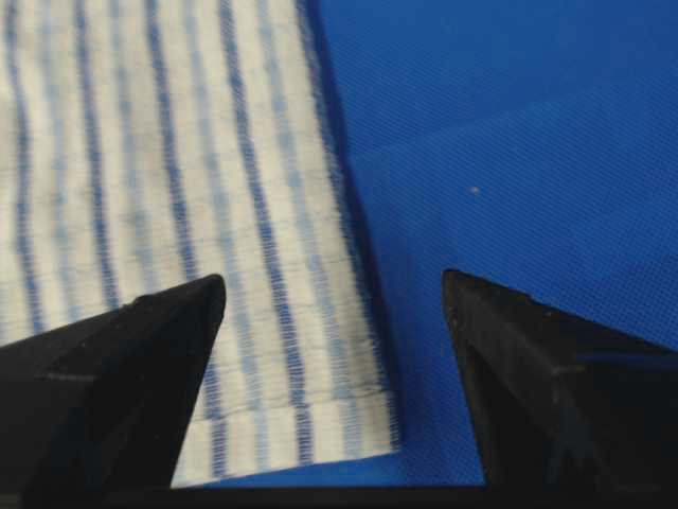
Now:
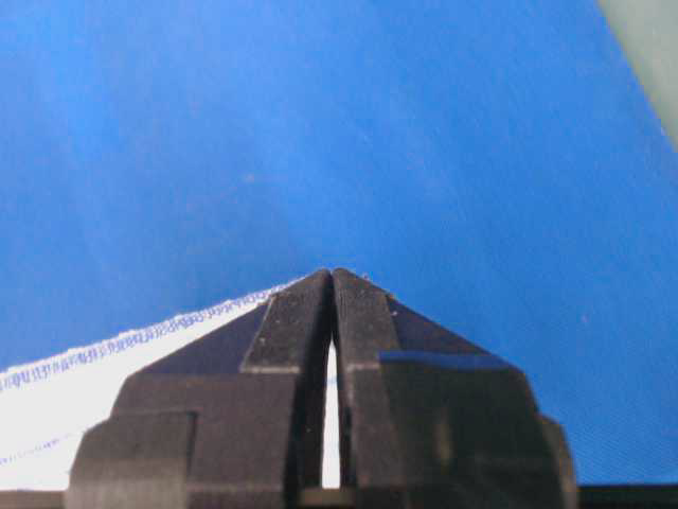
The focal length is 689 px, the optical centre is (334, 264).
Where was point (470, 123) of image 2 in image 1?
out of view
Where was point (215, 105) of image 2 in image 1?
out of view
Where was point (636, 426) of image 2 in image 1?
out of view
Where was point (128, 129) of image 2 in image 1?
out of view
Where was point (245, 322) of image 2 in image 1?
on the gripper
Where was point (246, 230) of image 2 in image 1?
out of view
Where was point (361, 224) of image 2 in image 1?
out of view
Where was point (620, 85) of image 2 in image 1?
out of view
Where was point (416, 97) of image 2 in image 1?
out of view
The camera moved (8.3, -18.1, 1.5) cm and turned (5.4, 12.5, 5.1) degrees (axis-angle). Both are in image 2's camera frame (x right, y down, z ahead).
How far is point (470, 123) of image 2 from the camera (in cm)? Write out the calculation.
In image 1: out of view, so can't triangulate
Estimated depth ≈ 27.6 cm
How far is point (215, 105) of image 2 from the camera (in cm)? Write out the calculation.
In image 1: out of view, so can't triangulate
Estimated depth ≈ 27.5 cm
